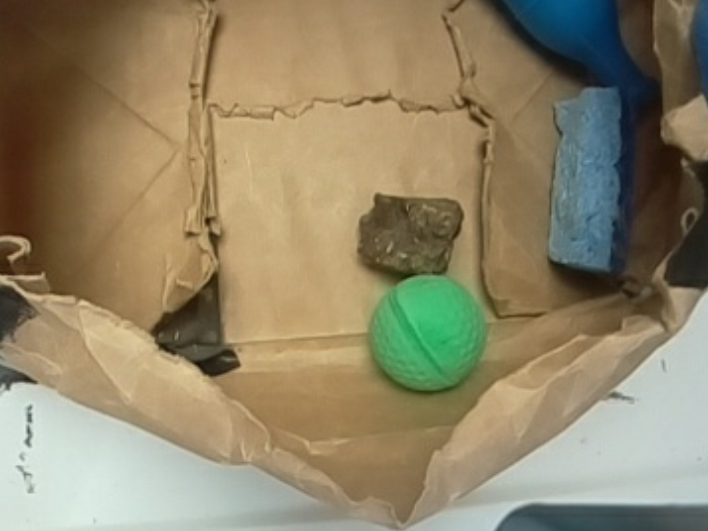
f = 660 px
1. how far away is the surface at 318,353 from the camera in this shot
approx. 258 mm
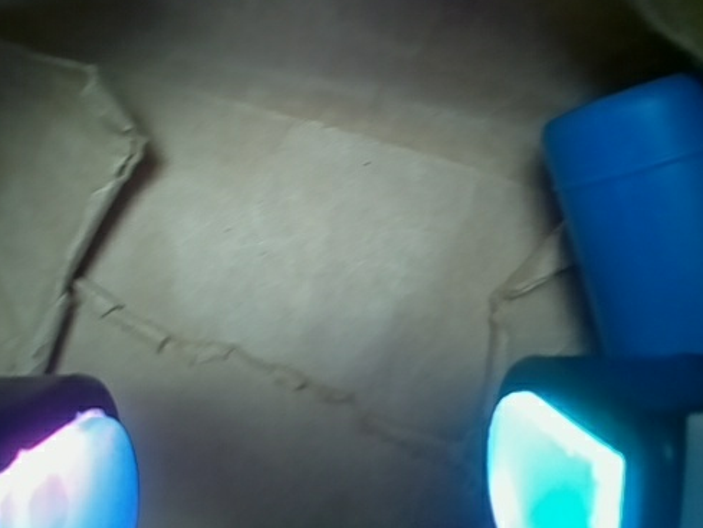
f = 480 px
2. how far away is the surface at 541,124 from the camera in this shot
approx. 119 mm
